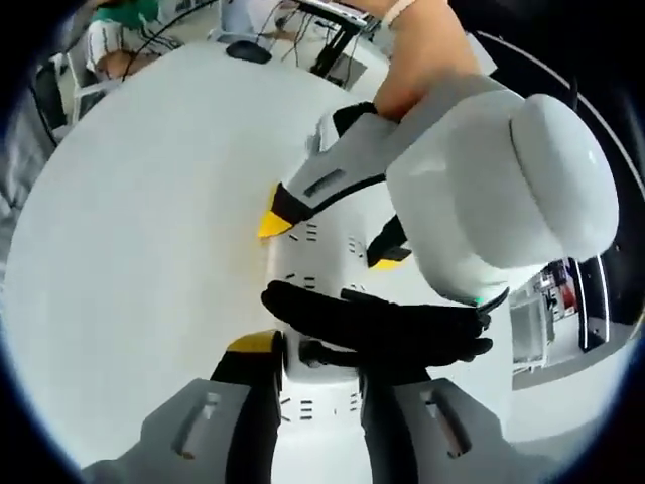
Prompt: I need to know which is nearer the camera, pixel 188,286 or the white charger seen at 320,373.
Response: the white charger seen at 320,373

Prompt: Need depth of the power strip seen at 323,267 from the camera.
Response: about 16.4 cm

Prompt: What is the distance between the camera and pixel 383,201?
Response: about 32.0 cm

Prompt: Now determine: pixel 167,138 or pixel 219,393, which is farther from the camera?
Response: pixel 167,138

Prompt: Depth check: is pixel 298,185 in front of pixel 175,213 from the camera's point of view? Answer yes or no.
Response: yes

